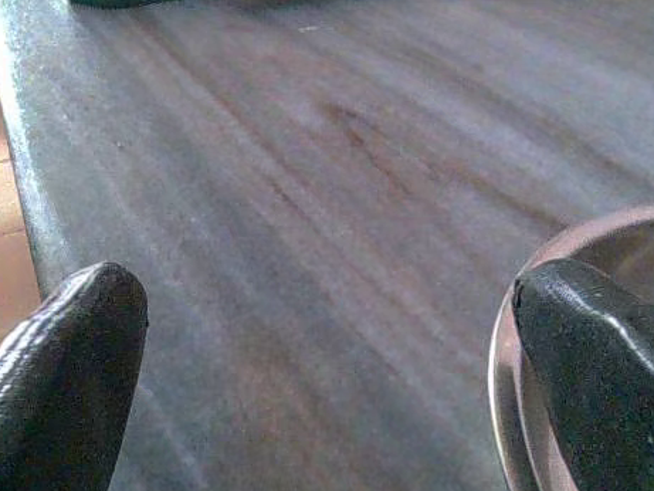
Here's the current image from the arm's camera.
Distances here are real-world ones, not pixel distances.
- distance between pixel 395,420 and pixel 528,337: 3.5 cm.
- depth reading for pixel 84,26: 25.5 cm.
- pixel 264,26 observed depth: 26.7 cm.
- depth separation pixel 566,446 to pixel 254,233: 7.3 cm.
- depth order pixel 362,321 vs pixel 528,337 - farther: Pixel 362,321.
- viewer distance to pixel 395,420: 12.0 cm.
